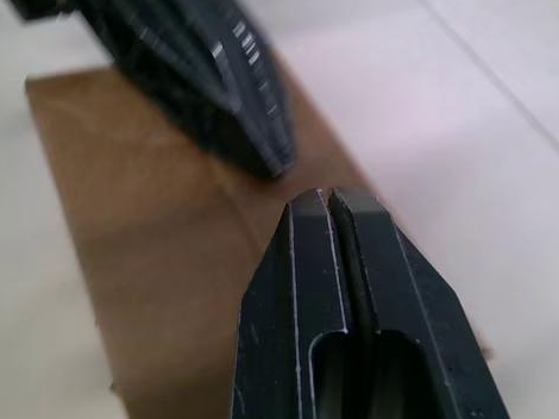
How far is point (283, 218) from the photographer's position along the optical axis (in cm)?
8.1

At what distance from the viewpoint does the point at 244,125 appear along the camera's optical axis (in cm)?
10.4

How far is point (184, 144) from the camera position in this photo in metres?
0.12

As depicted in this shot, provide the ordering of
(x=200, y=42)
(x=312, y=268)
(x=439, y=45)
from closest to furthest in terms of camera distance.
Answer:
(x=312, y=268) → (x=200, y=42) → (x=439, y=45)

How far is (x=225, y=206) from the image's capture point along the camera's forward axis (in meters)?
0.11

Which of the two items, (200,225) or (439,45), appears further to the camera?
(439,45)

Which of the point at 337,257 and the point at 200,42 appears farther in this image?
the point at 200,42

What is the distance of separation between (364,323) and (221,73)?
6.4 centimetres

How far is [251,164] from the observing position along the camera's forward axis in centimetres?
11.0

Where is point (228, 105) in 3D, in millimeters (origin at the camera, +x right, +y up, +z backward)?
(-11, 23, -102)

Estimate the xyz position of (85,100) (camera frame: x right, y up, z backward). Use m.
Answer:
(-0.051, 0.029, -0.121)

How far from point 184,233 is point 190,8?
49mm

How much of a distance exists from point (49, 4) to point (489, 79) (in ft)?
0.81

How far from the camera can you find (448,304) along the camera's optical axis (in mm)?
65

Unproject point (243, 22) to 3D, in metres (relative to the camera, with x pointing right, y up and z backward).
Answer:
(-0.008, 0.043, -0.106)

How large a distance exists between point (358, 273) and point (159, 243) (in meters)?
0.05

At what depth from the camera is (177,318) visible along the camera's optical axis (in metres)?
0.09

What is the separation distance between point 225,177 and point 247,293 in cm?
4.7

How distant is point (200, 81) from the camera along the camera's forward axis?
0.331ft

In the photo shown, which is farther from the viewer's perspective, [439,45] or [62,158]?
[439,45]

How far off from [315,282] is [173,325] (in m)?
0.04

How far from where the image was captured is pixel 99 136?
0.12m

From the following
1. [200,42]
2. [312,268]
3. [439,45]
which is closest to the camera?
[312,268]
